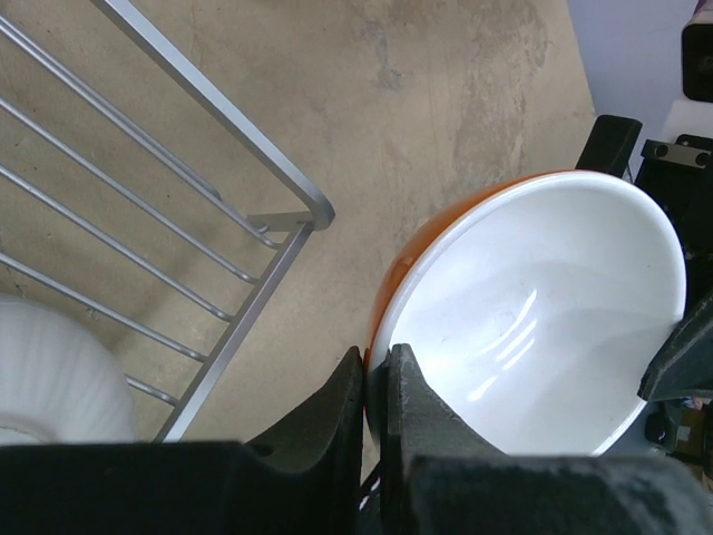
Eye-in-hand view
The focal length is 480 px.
Input: depth check: the spot at pixel 575,153 beyond the spot at pixel 68,91?
1. Yes
2. No
Output: 1
Input: Can you measure the spot at pixel 71,66 to the spot at pixel 218,279?
1. 2.8 inches
2. 0.8 inches
3. 5.2 inches
4. 1.5 inches
Output: 3
Input: Which is farther out, the spot at pixel 218,279 or the spot at pixel 455,326?
1. the spot at pixel 455,326
2. the spot at pixel 218,279
Output: 2
Input: closest to cam between the spot at pixel 15,220 and the spot at pixel 662,320?
1. the spot at pixel 15,220
2. the spot at pixel 662,320
Output: 2
Input: Is the gap between the camera and the spot at pixel 71,66 smaller than 20 inches?
1. Yes
2. No
Output: 1
